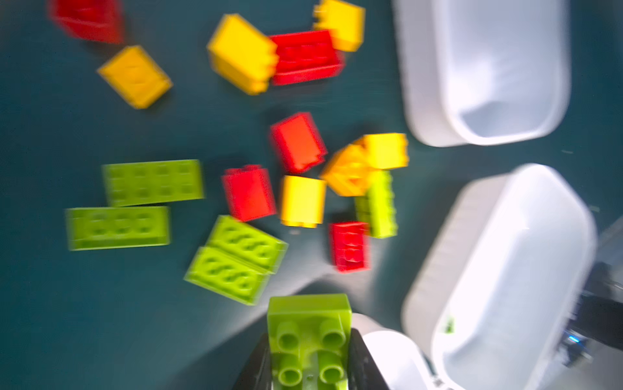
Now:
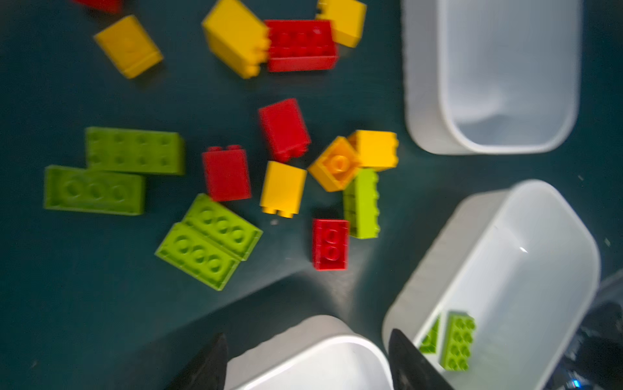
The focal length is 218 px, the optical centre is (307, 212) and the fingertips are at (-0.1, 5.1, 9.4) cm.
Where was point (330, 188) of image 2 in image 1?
[345, 193]
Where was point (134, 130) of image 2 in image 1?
[153, 161]
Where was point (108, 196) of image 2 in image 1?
[135, 230]
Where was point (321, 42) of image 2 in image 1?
[324, 52]
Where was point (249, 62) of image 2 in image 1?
[257, 79]
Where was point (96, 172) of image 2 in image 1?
[120, 208]
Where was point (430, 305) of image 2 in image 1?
[447, 293]
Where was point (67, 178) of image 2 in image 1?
[91, 217]
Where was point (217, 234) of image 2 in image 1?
[243, 252]
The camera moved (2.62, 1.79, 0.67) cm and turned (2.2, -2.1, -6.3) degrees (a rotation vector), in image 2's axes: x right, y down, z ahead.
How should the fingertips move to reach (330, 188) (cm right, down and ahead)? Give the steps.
Same point in image 1: (345, 193)
Lens distortion: small
Corrected for the turn = (345, 193) rotated by (-2.2, 2.1, 6.3) degrees = (355, 206)
Disparity in x = 355 − 330 = 25 px
Pixels from centre = 355 − 307 = 48 px
Depth = (focal length × move right − pixels from centre × move ahead) ÷ disparity = (218 × 2.62 − 48 × 0.67) ÷ 25 = (571.16 − 32.16) ÷ 25 = 539 ÷ 25 = 21.6 cm
Right of the camera ≈ 2.2 cm
Down from the camera ≈ -2.2 cm
Offset = (right, down, depth) − fingertips = (2.2, -2.2, 21.6) − (-0.1, 5.1, 9.4) = (2.3, -7.3, 12.2) cm
Is that point where the fingertips would close? no
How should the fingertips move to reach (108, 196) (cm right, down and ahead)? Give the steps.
Same point in image 1: (135, 230)
Lens distortion: small
Corrected for the turn = (135, 230) rotated by (-2.2, 2.1, 6.3) degrees = (146, 220)
Disparity in x = 146 − 108 = 38 px
Pixels from centre = 146 − 307 = -161 px
Depth = (focal length × move right − pixels from centre × move ahead) ÷ disparity = (218 × 2.62 − (-161) × 0.67) ÷ 38 = (571.16 − (-107.87)) ÷ 38 = 679.03 ÷ 38 = 17.9 cm
Right of the camera = (x − centre x) × depth ÷ focal length = (108 − 307) × 17.9 ÷ 218 = -16.3 cm
Down from the camera = (y − centre y) × depth ÷ focal length = (196 − 212) × 17.9 ÷ 218 = -1.3 cm
Offset = (right, down, depth) − fingertips = (-16.3, -1.3, 17.9) − (-0.1, 5.1, 9.4) = (-16.2, -6.4, 8.5) cm
Is that point where the fingertips would close? no
